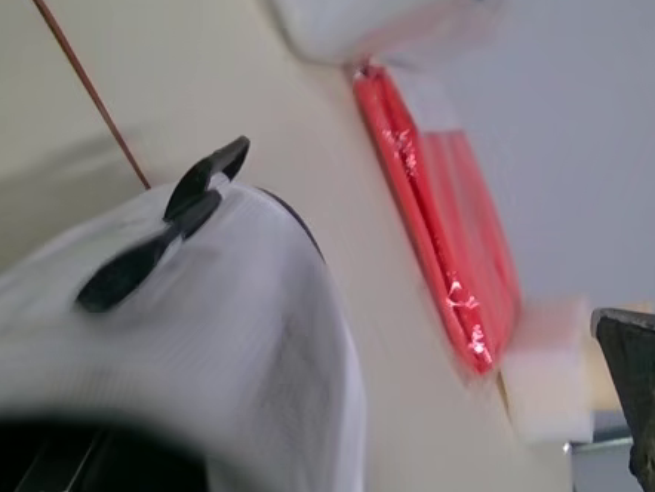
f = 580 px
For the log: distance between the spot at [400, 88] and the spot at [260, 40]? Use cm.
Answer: 15.9 cm
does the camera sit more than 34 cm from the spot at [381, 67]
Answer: yes
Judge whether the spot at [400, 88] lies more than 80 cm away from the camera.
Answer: no
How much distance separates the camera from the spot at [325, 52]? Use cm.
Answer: 35.0 cm
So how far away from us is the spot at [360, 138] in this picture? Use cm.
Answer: 39.7 cm
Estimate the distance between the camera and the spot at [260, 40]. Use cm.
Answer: 31.8 cm
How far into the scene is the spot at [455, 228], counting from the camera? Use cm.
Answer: 44.1 cm
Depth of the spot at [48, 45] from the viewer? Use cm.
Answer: 18.2 cm
